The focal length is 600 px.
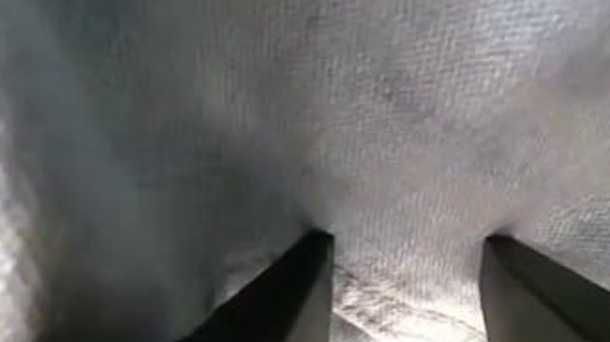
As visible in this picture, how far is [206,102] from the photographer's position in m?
0.10

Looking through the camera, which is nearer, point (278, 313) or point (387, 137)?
point (278, 313)

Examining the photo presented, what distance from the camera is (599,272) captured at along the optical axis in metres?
0.11

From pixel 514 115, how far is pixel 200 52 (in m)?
0.05

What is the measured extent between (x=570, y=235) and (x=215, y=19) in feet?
0.23

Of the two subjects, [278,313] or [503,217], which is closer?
[278,313]

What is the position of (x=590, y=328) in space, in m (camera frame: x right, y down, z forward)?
(0.033, 0.018, 0.066)

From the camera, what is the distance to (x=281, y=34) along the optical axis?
0.09 metres

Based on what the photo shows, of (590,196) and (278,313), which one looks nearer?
(278,313)

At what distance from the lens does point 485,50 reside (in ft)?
0.28

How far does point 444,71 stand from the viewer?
8.8 centimetres

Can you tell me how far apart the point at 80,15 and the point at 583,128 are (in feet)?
0.25

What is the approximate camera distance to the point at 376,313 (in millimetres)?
119

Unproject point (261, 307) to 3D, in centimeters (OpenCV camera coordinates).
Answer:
(-0.5, 1.7, 7.5)

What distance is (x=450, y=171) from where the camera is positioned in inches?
3.87

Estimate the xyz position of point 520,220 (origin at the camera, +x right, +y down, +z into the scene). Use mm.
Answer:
(38, 9, 104)

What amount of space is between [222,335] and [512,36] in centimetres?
5.7

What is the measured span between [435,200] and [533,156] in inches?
0.71

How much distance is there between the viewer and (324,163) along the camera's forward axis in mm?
101

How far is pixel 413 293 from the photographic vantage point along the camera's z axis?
0.378 ft
